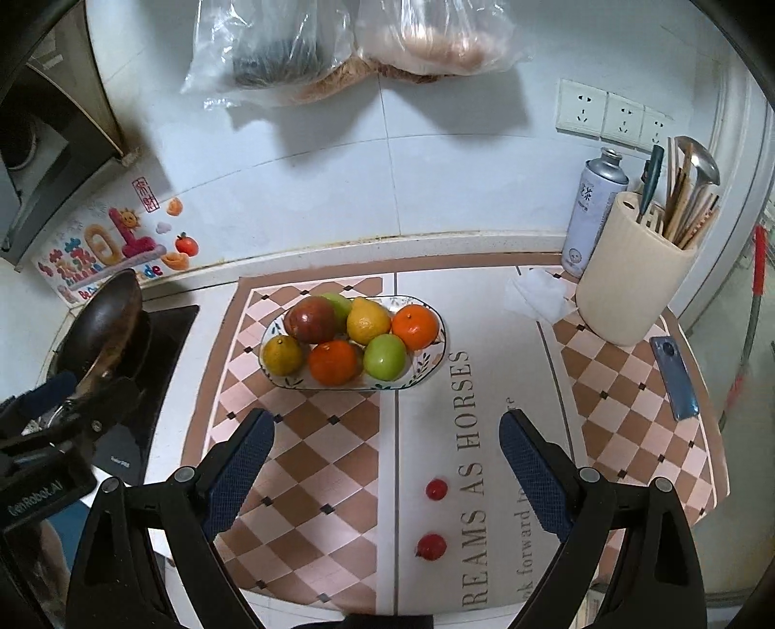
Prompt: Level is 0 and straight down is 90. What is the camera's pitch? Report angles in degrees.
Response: 50 deg

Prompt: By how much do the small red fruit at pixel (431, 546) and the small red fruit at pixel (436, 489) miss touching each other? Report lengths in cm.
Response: 4 centimetres

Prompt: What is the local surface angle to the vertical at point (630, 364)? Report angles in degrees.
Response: 90 deg

